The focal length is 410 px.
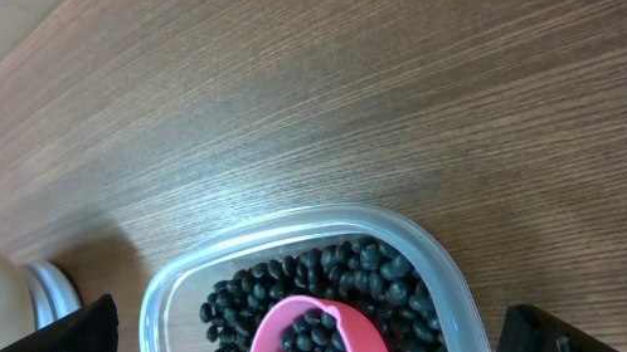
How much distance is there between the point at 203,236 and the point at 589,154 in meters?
0.234

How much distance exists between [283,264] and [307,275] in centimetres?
1.5

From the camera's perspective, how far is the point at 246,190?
0.888 ft

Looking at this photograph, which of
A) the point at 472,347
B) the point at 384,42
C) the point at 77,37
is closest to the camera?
the point at 472,347

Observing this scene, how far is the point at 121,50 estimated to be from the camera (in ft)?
1.163

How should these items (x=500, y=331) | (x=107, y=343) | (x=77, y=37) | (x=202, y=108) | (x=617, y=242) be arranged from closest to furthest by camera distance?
(x=107, y=343) → (x=617, y=242) → (x=500, y=331) → (x=202, y=108) → (x=77, y=37)

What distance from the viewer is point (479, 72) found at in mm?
197

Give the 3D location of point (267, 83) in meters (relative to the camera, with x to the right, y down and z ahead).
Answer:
(-0.030, -0.060, 0.266)

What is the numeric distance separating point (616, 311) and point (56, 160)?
453mm

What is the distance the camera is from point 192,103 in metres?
0.303

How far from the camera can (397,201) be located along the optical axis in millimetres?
215

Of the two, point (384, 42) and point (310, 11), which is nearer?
point (384, 42)

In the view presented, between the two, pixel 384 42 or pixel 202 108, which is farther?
pixel 202 108

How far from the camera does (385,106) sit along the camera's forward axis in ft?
0.725

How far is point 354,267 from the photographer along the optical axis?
18.4 cm

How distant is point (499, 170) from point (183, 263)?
0.508ft

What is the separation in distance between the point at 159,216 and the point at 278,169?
0.119 meters

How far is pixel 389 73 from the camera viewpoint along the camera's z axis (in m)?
0.221

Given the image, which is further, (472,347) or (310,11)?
(310,11)

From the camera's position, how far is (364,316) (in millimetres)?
177

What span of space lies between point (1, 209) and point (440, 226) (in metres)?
0.490

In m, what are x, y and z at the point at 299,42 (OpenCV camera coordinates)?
(-0.009, -0.084, 0.255)

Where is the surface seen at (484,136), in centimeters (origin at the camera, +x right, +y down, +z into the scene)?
(8.1, -1.9, 19.4)
